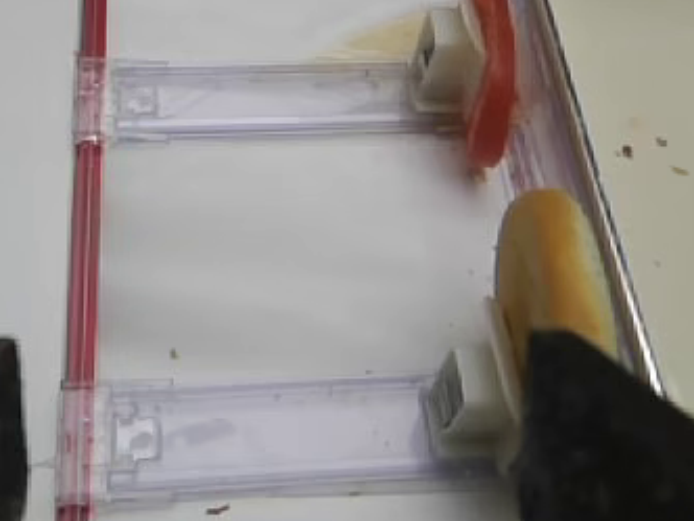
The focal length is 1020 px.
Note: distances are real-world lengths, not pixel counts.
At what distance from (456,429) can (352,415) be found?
0.04 m

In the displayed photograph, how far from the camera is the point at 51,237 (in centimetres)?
37.1

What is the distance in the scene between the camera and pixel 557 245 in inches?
11.01

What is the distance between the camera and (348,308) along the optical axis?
0.37 metres

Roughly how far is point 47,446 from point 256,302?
86 millimetres

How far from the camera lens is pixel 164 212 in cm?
38.1

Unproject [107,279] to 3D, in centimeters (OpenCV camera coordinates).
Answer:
(-8.6, 0.7, 36.5)

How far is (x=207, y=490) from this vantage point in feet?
1.09

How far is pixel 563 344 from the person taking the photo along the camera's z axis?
11.7 cm

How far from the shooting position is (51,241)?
370mm

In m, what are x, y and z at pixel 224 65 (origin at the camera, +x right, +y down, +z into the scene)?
(-0.050, -0.080, 0.416)

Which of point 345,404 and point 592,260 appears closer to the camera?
point 592,260

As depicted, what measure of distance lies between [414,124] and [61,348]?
16.3 cm

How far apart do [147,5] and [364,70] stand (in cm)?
9.8

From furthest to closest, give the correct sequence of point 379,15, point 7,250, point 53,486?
point 379,15, point 7,250, point 53,486

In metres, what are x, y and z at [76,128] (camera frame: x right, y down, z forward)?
(-0.107, -0.052, 0.394)

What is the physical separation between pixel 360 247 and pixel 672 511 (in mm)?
296

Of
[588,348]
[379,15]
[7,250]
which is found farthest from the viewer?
[379,15]

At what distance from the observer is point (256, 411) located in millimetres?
347

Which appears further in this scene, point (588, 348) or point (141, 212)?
point (141, 212)

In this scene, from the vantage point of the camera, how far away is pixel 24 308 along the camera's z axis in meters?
0.36

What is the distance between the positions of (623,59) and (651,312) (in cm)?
11.7

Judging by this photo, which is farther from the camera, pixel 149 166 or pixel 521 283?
pixel 149 166
